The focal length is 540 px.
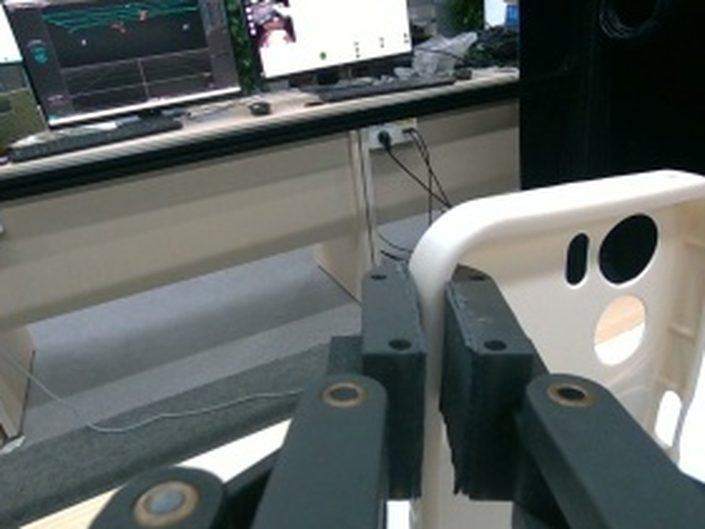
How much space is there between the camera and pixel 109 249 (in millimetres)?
1525

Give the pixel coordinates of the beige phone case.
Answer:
[563, 334]

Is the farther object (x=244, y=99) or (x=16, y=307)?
(x=244, y=99)

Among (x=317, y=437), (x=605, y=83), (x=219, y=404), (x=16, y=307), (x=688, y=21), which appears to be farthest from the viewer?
(x=219, y=404)

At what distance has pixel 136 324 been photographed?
214.4 centimetres

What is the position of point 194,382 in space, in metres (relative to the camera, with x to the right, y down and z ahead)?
(-0.501, 0.376, 1.748)

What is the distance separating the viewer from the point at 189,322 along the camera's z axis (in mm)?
2131

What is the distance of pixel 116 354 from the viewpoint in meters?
1.950

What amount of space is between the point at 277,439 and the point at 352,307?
62.62 inches

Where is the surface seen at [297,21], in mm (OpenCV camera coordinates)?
(-183, -815, 1833)

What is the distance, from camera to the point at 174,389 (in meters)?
1.720

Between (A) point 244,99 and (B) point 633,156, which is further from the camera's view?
(A) point 244,99

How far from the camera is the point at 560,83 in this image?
138.3 cm

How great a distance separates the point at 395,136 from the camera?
5.656 ft

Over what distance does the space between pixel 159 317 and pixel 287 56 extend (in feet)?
3.655

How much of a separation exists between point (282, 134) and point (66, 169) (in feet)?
1.376

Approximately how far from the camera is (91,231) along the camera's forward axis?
148.7cm

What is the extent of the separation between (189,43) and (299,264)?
1.063m
